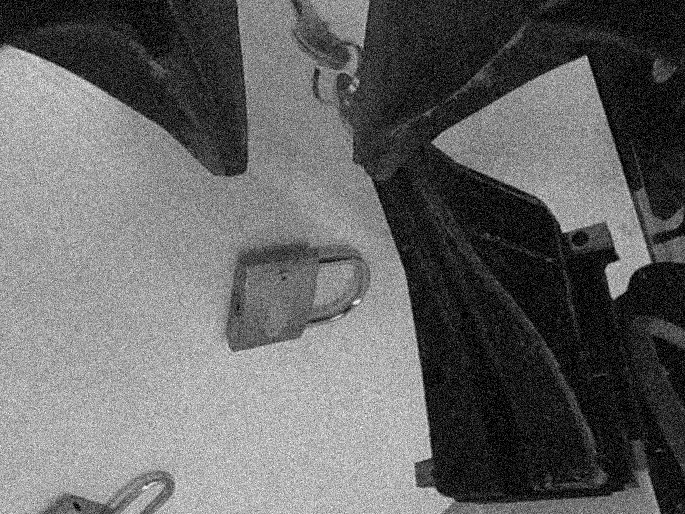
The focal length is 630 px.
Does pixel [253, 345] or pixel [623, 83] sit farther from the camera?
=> pixel [623, 83]
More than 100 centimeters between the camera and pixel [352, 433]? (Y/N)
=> N
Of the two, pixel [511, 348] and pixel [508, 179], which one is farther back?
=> pixel [508, 179]
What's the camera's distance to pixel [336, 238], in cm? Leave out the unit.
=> 40.6
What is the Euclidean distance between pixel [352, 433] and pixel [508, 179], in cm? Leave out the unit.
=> 24.8
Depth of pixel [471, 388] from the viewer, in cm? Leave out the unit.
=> 20.9
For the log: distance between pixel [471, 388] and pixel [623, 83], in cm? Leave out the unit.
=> 34.8
